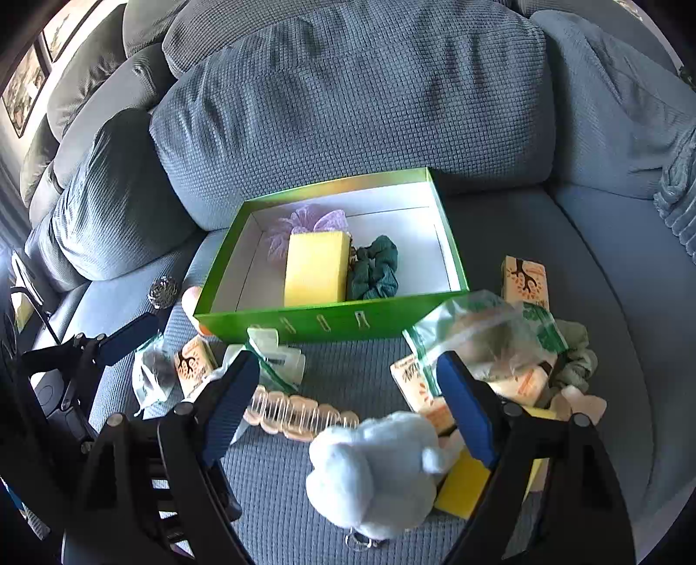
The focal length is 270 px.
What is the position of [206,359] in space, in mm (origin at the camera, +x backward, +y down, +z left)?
(-268, 88, 166)

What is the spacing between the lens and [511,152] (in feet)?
0.954

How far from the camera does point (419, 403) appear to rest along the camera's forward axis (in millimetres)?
189

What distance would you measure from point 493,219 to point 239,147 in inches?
14.48

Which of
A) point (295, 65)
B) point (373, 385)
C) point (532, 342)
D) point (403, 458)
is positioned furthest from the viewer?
point (295, 65)

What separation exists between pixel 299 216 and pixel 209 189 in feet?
0.521

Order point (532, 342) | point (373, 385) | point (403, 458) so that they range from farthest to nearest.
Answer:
point (373, 385) > point (532, 342) > point (403, 458)

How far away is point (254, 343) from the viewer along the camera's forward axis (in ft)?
0.846

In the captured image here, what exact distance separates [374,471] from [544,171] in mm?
481

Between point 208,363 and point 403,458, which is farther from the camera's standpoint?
point 208,363

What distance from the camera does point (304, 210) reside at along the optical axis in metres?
0.358

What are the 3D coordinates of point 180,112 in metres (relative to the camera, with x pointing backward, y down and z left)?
(-0.288, -0.265, 0.263)

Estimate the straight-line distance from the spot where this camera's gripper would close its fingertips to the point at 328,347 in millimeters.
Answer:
143

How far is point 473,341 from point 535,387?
0.073 meters

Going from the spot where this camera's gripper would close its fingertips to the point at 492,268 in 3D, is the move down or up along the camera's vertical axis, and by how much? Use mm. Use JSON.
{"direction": "up", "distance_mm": 54}

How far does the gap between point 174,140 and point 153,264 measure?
28.6cm

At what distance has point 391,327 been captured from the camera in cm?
24.0

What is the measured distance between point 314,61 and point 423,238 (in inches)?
11.02

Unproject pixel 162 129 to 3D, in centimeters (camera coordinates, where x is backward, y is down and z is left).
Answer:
(-30.1, -25.2, 30.7)

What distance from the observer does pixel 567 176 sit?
1.104 feet

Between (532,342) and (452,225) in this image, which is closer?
(532,342)

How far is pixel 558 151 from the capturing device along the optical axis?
30.8 centimetres

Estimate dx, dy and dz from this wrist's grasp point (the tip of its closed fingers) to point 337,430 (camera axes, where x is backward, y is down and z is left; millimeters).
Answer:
(-14, 53, 9)

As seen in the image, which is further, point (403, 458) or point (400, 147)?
point (400, 147)

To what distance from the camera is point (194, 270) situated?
1.364 feet

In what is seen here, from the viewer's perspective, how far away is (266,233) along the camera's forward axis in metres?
0.412

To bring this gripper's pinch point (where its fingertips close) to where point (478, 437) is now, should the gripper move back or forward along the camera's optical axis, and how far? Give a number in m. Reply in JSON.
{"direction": "back", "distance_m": 0.062}
